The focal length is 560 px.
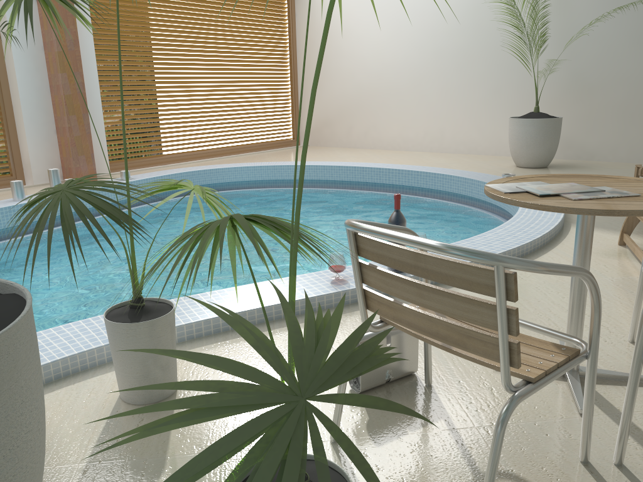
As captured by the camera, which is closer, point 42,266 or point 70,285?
point 70,285

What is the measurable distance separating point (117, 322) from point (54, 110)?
593 centimetres

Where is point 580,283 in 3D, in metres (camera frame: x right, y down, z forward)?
(0.93, 0.15, 2.00)

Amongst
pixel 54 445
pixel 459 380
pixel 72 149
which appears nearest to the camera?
pixel 54 445

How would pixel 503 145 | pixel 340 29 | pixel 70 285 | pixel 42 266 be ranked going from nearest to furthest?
1. pixel 70 285
2. pixel 42 266
3. pixel 503 145
4. pixel 340 29

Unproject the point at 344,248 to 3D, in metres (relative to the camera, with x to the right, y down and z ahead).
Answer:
(0.20, 0.06, 4.82)

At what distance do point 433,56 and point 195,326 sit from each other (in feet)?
25.0

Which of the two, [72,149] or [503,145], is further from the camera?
[503,145]

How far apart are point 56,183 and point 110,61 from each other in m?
2.83

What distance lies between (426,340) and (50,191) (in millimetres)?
1188

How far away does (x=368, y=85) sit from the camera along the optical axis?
979cm

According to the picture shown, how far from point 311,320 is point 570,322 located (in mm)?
1582

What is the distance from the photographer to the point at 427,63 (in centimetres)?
902

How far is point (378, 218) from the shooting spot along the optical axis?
5.87m

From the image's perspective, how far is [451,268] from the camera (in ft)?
4.45

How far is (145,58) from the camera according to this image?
8.36m

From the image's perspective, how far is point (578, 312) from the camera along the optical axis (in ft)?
6.66

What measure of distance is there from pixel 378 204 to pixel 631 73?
12.8 ft

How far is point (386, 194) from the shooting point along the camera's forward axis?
7150mm

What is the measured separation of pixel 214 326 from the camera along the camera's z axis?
2563 millimetres

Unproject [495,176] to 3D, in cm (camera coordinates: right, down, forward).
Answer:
(195, -73, 627)

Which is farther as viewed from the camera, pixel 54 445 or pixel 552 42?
pixel 552 42

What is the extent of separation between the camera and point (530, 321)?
2.62 m
